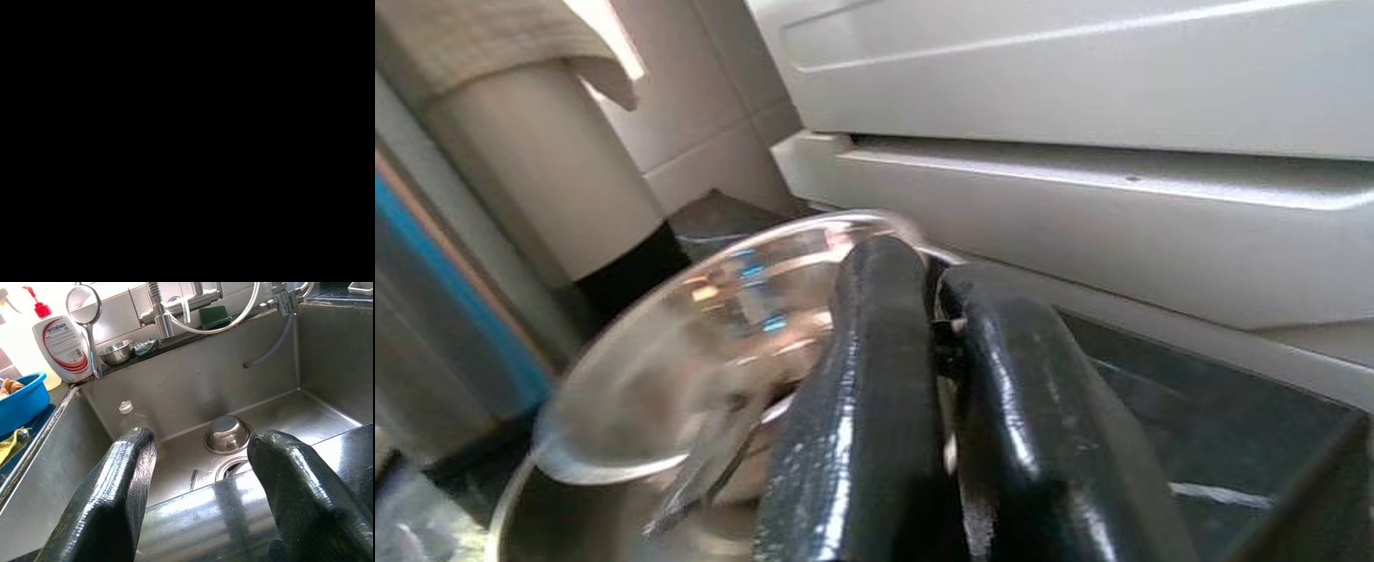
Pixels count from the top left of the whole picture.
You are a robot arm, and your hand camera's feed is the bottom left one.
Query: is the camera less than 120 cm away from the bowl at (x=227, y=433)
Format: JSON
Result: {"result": true}
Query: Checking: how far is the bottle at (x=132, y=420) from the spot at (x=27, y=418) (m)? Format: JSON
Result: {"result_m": 0.195}
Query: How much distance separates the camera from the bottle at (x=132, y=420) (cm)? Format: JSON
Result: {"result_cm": 51.5}
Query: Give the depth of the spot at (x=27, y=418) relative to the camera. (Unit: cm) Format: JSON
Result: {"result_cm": 38.5}
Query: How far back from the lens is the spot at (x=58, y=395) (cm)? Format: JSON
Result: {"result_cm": 47.6}
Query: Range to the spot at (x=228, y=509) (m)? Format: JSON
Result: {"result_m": 0.134}
